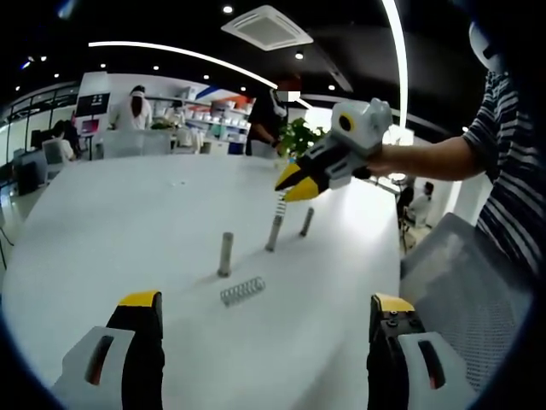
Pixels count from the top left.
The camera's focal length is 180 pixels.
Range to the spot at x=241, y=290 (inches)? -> I'd say 7.6 inches.
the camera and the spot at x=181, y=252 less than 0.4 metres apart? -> yep
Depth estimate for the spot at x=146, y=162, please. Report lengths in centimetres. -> Maybe 69.2 centimetres.
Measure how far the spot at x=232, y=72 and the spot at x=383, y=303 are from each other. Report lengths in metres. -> ~5.847 metres
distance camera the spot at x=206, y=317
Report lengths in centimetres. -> It's roughly 14.9 centimetres from the lens.
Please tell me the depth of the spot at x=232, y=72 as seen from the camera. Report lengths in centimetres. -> 403.3 centimetres, roughly.
